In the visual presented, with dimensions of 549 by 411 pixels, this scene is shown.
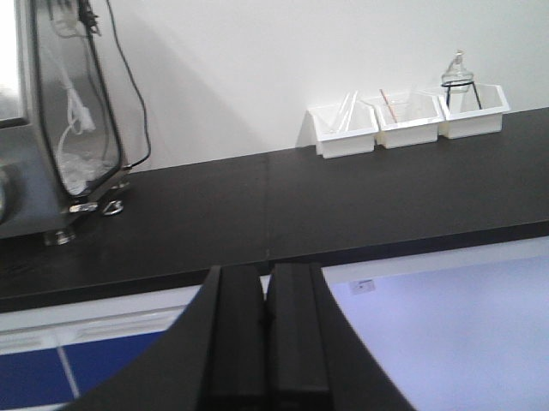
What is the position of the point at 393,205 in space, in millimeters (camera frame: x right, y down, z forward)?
(218, 32, 724)

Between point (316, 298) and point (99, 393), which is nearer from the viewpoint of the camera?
point (99, 393)

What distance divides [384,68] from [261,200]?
2.121ft

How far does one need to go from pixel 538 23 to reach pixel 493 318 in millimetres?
903

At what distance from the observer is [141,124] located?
1290mm

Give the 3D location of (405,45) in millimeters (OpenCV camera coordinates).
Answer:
(403, -408, 1230)

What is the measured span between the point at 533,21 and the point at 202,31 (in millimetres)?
939

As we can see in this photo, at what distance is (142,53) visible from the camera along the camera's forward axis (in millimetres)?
1235

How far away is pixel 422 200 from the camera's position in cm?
72.4

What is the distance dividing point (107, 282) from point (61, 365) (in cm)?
18.8

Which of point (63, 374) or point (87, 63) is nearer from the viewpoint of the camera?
point (63, 374)

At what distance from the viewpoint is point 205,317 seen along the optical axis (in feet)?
0.302

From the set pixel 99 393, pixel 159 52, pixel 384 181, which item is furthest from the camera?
pixel 159 52

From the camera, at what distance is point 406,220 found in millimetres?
658

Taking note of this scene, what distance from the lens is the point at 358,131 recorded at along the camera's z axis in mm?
1075

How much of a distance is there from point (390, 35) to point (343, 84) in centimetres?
18.5

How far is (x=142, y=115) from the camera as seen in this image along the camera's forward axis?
4.205 feet

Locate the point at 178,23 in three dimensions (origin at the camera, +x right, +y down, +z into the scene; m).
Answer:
(-0.246, -0.467, 1.212)

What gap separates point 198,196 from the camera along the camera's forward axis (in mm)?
966

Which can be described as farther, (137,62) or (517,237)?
(137,62)

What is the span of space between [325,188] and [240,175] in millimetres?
288

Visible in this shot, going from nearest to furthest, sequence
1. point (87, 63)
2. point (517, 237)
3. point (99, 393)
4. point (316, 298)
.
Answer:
1. point (99, 393)
2. point (316, 298)
3. point (517, 237)
4. point (87, 63)

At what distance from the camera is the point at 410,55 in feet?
4.059
